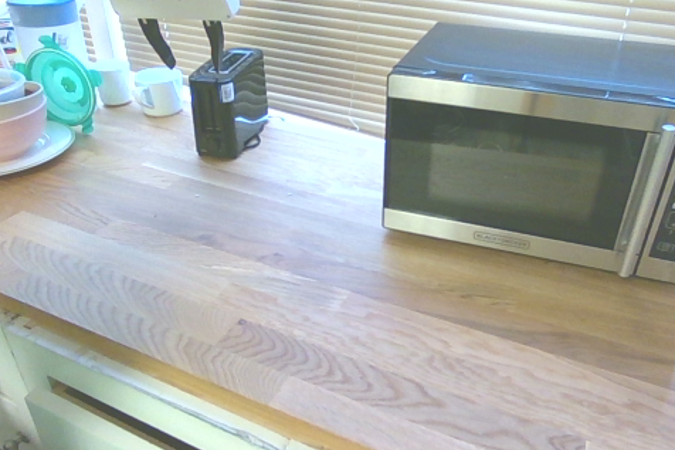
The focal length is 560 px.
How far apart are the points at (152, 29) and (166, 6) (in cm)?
6.1
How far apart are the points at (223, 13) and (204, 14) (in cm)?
3.0
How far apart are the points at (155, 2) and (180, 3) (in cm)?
4.0
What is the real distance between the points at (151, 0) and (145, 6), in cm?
1.6
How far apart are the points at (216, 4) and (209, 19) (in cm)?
3.6
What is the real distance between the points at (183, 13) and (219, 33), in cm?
5.8
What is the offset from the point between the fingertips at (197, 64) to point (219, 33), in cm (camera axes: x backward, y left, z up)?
6.1, -5.0, 3.4
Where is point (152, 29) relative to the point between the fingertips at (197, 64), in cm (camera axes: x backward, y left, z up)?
5.1, 5.6, 4.3
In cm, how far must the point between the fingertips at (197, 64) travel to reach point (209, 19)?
10.5
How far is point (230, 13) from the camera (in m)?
0.811
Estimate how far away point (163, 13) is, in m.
0.834
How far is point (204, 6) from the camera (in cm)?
81.1
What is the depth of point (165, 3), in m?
0.820
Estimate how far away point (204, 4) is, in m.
0.809
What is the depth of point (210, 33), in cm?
85.3
